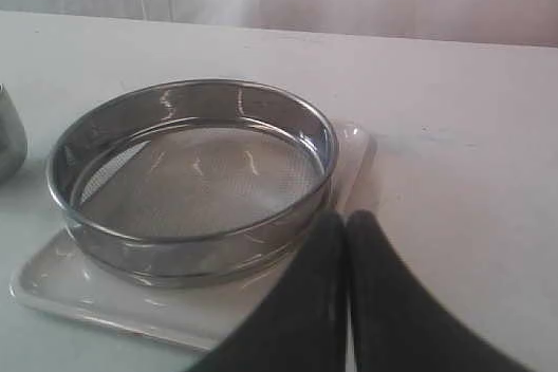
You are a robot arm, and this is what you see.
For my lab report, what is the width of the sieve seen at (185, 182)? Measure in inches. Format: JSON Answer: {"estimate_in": 7.2}
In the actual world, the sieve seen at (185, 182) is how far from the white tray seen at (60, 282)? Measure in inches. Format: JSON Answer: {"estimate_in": 4.4}
